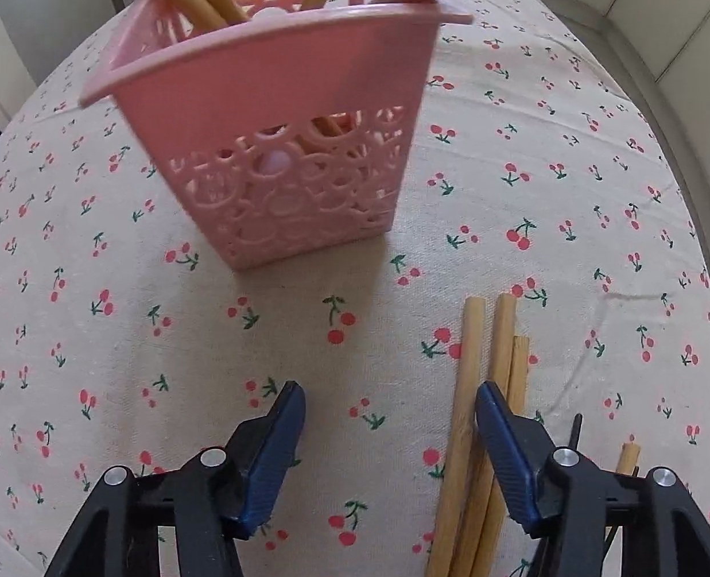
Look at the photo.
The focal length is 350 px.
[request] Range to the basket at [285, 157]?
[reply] 3.4 inches
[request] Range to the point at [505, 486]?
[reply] 3.0 inches
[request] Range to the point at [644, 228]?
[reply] 6.1 inches
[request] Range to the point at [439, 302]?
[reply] 5.4 inches
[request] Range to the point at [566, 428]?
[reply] 4.7 inches
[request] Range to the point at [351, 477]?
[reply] 4.5 inches
